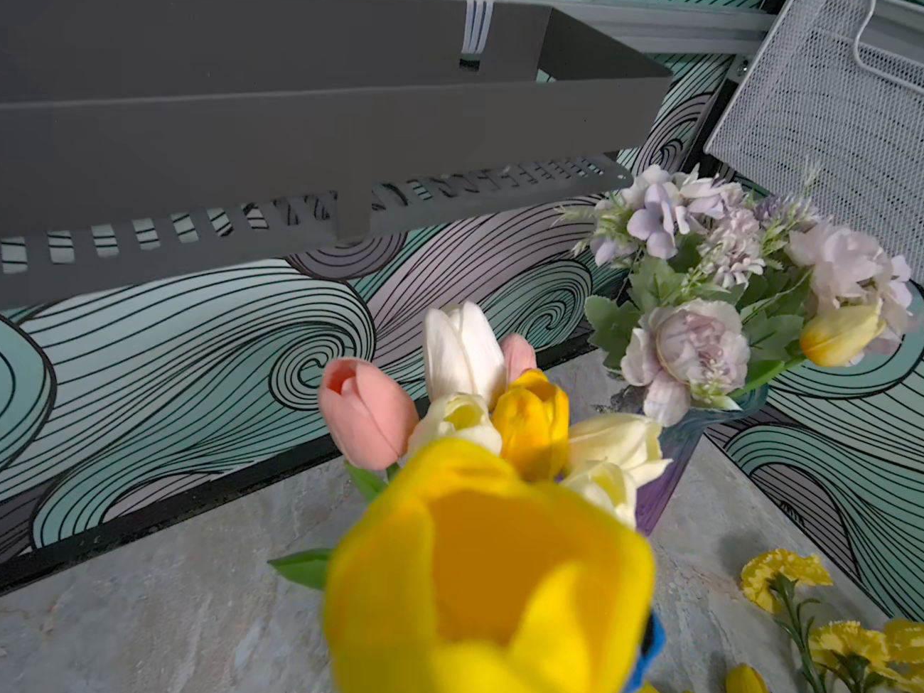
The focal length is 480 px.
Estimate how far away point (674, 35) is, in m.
0.405
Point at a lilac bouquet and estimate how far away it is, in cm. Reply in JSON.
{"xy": [763, 288], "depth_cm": 35.4}
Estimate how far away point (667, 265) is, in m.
0.347
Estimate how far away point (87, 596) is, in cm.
40.0
